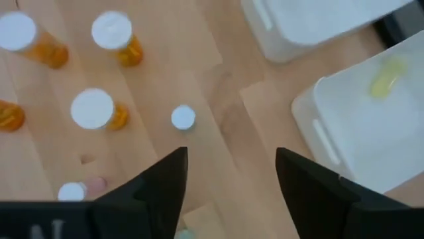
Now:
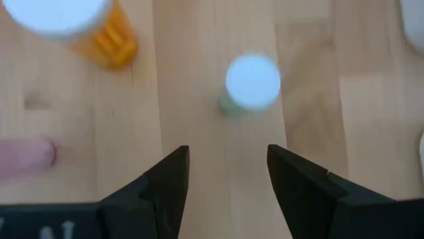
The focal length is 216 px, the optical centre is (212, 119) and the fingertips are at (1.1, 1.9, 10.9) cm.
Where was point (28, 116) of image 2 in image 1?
[85, 167]
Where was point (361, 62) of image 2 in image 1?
[248, 78]
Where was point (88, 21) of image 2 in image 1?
[111, 115]
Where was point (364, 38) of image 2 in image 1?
[245, 65]
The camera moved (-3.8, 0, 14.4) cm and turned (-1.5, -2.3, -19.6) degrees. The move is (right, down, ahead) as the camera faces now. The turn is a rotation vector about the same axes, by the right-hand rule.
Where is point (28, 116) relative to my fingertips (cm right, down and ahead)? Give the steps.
In image 1: (85, 167)
Lens distortion: small
With the camera's turn undone = (85, 167) rotated by (1.5, 2.3, 19.6) degrees = (89, 118)
Disparity in x = 89 - 28 = 61 px
Pixels from centre = 89 - 212 = -123 px
Depth = (focal length * move right - pixels from centre * move ahead) / disparity = (216 * (-3.8) - (-123) * 14.4) / 61 = (-820.8 - (-1771.2)) / 61 = 950.4 / 61 = 15.6 cm
Right of the camera = (x - centre x) * depth / focal length = (28 - 212) * 15.6 / 216 = -13.3 cm
Down from the camera = (y - centre y) * depth / focal length = (116 - 119) * 15.6 / 216 = -0.2 cm
Offset = (right, down, depth) - fingertips = (-13.3, -0.2, 15.6) - (1.1, 1.9, 10.9) = (-14.4, -2.1, 4.7) cm
Between the fingers? no
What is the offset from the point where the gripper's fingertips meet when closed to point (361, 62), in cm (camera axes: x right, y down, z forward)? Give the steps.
In image 1: (248, 78)
Lens distortion: small
With the camera's turn undone = (248, 78) rotated by (1.5, 2.3, 19.6) degrees = (270, 88)
Disparity in x = 270 - 361 = -91 px
Pixels from centre = 270 - 212 = 58 px
Depth = (focal length * move right - pixels from centre * move ahead) / disparity = (216 * (-3.8) - 58 * 14.4) / (-91) = (-820.8 - 835.2) / (-91) = -1656 / (-91) = 18.2 cm
Right of the camera: about 12.7 cm
Down from the camera: about -4.9 cm
Offset = (right, down, depth) - fingertips = (12.7, -4.9, 18.2) - (1.1, 1.9, 10.9) = (11.6, -6.8, 7.3) cm
Between the fingers? no
